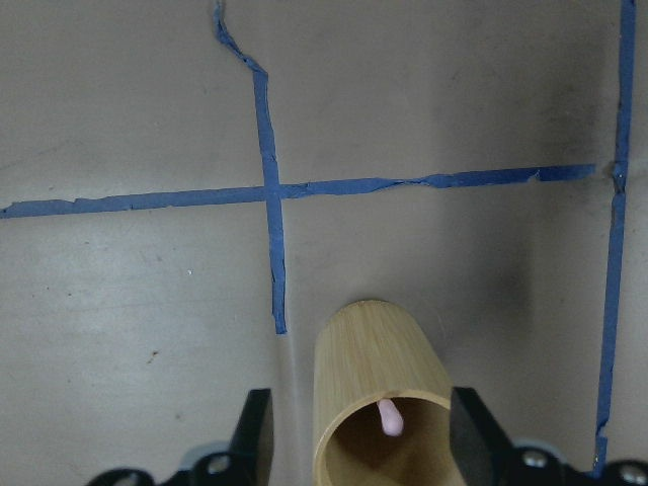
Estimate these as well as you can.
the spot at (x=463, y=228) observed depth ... 0.321 m
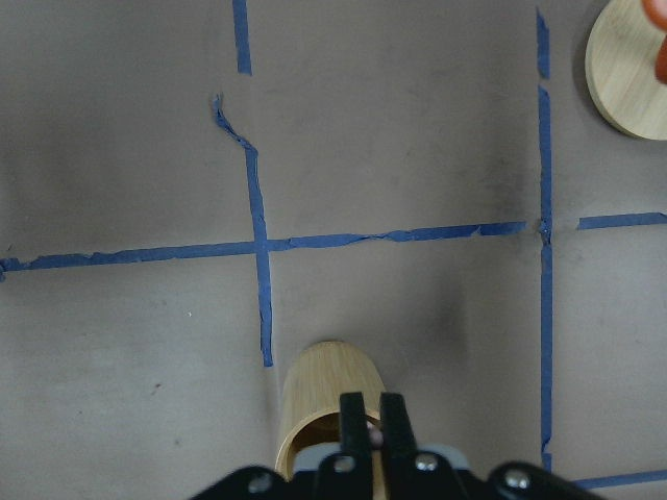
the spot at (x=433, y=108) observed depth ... 0.383 m
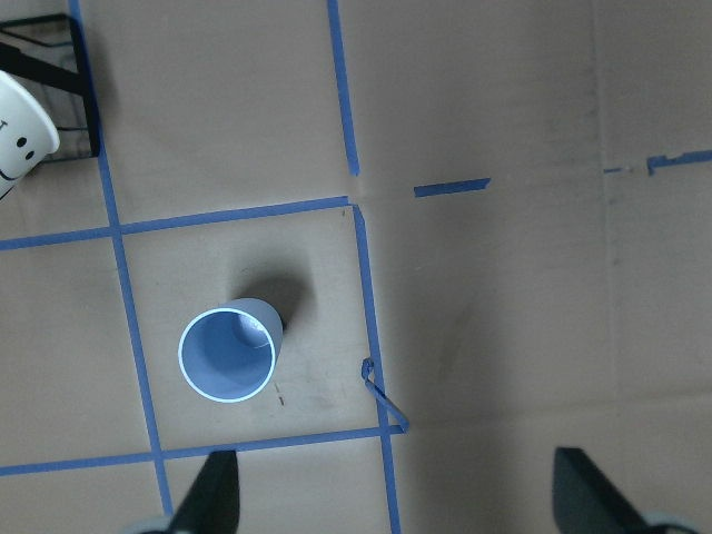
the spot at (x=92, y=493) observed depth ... 0.550 m
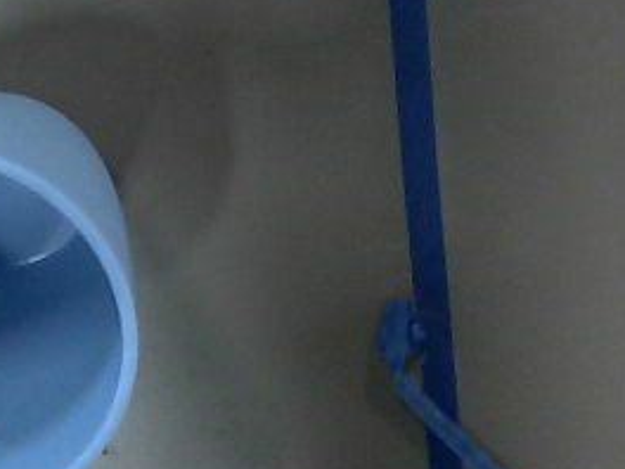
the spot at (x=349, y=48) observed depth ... 0.298 m
